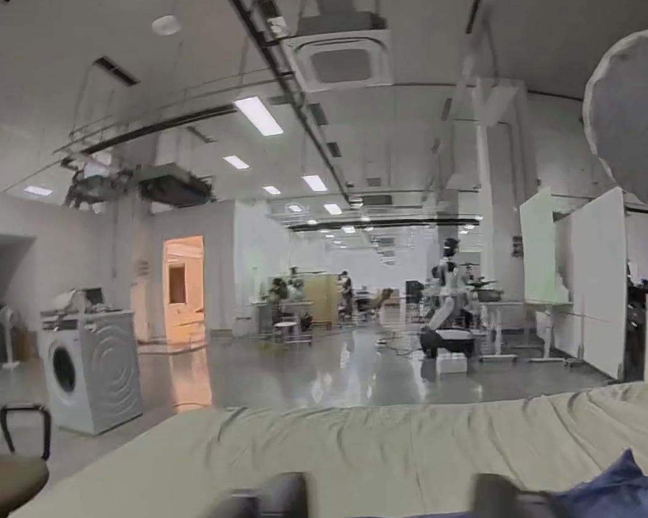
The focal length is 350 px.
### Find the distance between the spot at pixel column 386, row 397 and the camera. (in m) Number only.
2.897

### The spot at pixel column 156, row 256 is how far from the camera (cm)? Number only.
783.1

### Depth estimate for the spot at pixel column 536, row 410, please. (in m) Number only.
0.941

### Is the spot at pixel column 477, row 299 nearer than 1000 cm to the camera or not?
yes

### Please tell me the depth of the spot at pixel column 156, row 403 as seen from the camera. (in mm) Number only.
3005

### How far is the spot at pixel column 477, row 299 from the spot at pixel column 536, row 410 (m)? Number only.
3.499

